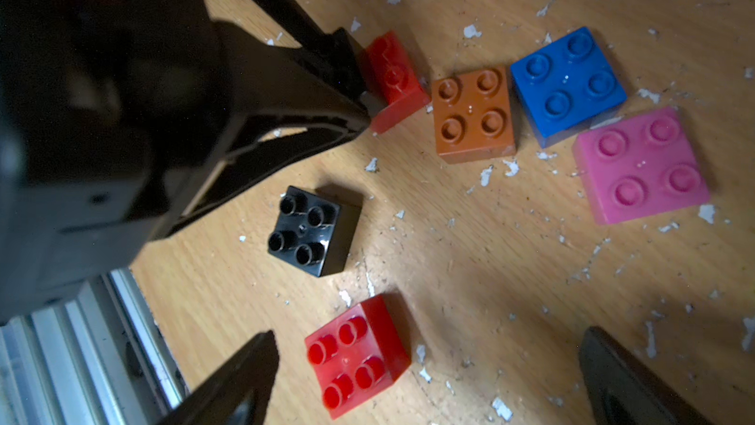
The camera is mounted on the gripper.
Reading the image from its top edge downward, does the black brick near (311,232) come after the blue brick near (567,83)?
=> Yes
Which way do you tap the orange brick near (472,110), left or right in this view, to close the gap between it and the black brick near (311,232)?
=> Left
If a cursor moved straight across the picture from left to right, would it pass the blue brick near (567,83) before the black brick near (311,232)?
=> No
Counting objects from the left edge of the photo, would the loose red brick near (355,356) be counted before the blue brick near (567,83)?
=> Yes
